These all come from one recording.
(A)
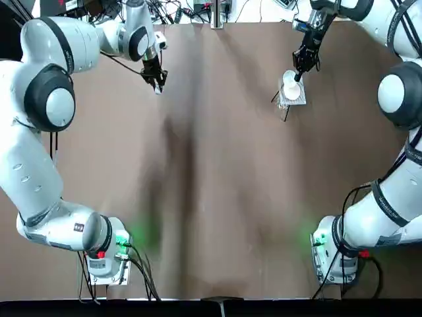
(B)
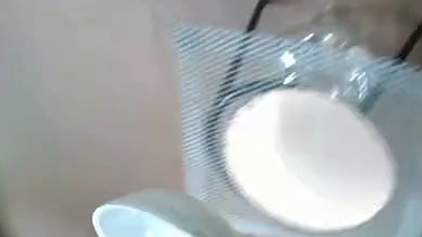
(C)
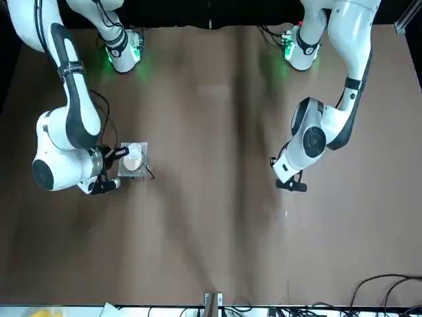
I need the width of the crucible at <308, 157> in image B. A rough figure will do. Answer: 8 cm
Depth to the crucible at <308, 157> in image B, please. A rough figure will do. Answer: 20 cm
